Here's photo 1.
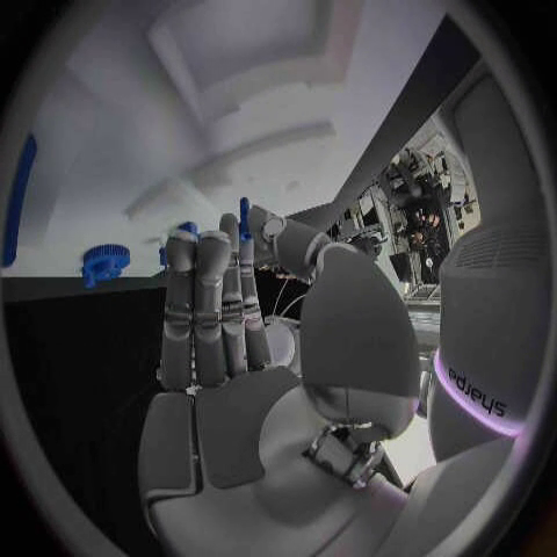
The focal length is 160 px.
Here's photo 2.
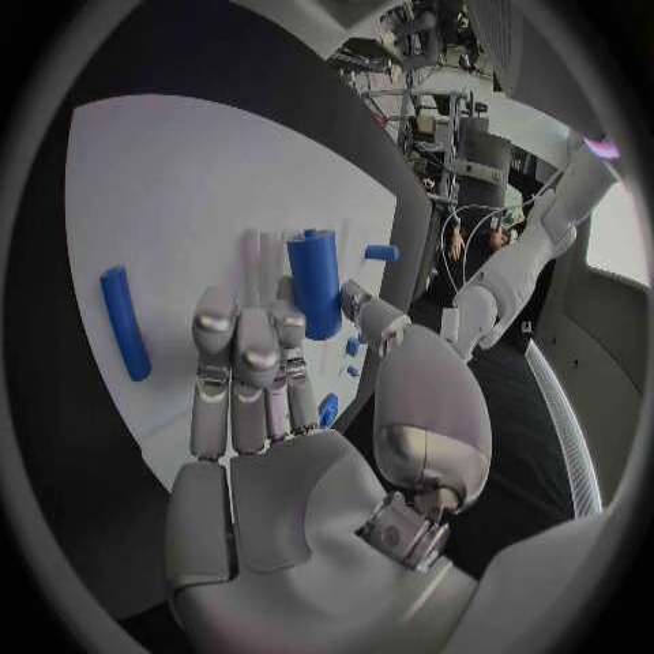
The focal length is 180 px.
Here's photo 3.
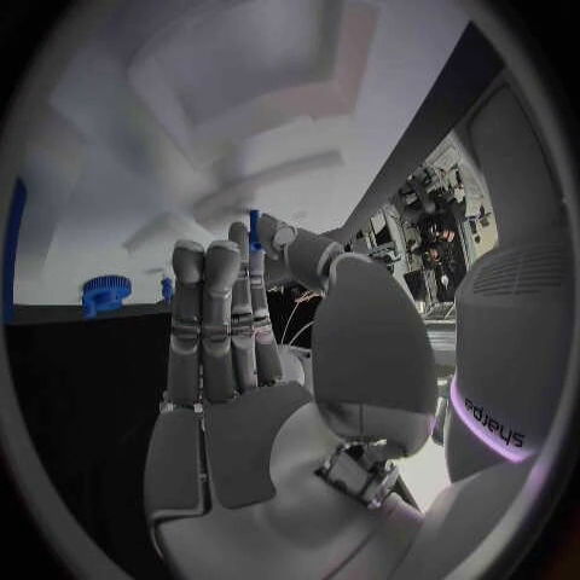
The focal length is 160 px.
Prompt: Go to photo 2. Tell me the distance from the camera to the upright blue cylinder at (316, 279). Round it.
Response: The depth is 12 centimetres.

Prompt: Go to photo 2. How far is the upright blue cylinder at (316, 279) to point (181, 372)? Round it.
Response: approx 11 centimetres

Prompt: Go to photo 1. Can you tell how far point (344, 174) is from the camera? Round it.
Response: Close to 17 centimetres.

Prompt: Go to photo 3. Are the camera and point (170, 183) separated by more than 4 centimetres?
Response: Yep

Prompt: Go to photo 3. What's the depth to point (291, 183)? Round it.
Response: 11 centimetres or so.

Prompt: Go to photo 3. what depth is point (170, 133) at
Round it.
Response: Approximately 5 centimetres.

